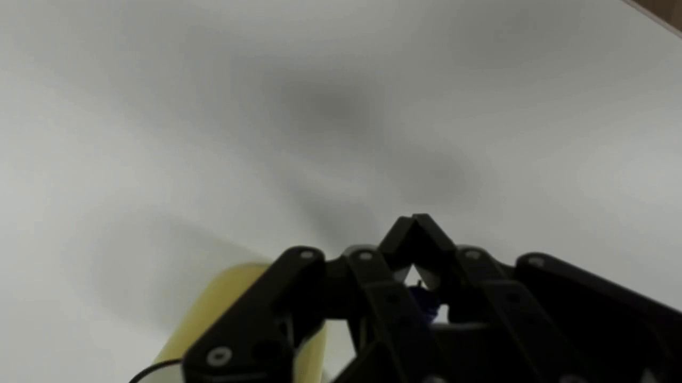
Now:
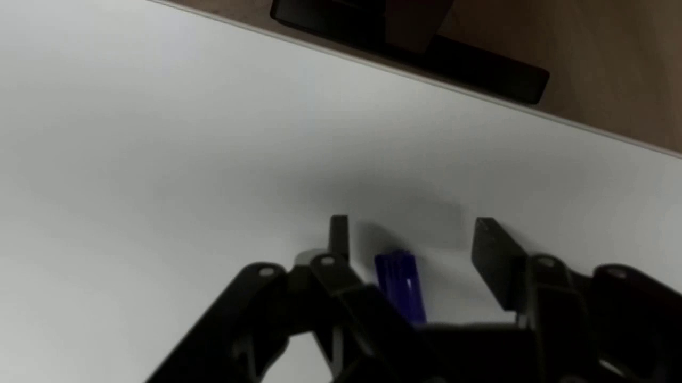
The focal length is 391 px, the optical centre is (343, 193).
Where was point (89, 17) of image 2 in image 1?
out of view
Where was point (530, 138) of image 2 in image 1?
out of view
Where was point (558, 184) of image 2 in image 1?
[533, 23]
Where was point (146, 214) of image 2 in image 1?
out of view
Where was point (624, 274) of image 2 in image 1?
on the gripper
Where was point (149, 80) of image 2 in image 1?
out of view
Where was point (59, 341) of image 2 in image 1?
[42, 103]
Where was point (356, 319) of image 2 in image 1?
on the gripper
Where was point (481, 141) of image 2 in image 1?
out of view
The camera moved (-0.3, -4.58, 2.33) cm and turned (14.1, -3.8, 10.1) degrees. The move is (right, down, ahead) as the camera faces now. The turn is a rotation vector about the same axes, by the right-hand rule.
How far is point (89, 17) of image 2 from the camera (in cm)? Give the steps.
Match in image 1: out of view, so can't triangulate
Estimated depth: about 18.0 cm
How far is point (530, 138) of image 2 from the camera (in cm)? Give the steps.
Match in image 1: out of view, so can't triangulate
Estimated depth: about 17.0 cm
